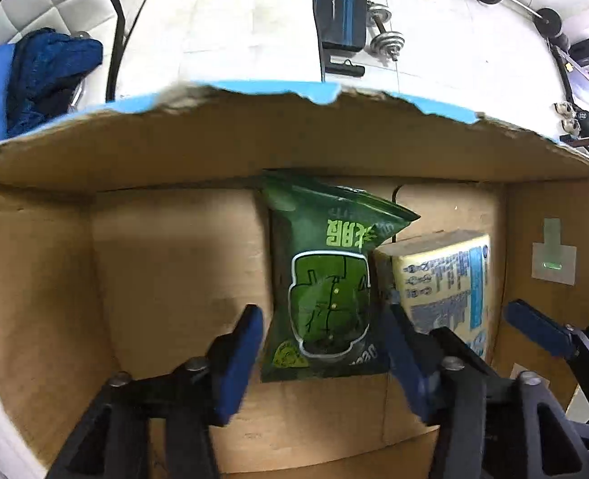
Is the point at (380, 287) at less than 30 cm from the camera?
Yes
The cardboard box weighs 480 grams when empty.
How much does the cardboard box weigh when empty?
The cardboard box weighs 480 grams when empty.
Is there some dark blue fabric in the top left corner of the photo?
Yes, there is dark blue fabric in the top left corner.
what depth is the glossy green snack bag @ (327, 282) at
Looks like 13 cm.
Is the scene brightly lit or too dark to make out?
Brightly lit
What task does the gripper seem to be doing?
Picking an item from a box
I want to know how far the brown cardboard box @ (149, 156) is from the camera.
The camera is 8 cm from the brown cardboard box @ (149, 156).
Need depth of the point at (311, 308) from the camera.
Looks like 13 cm.
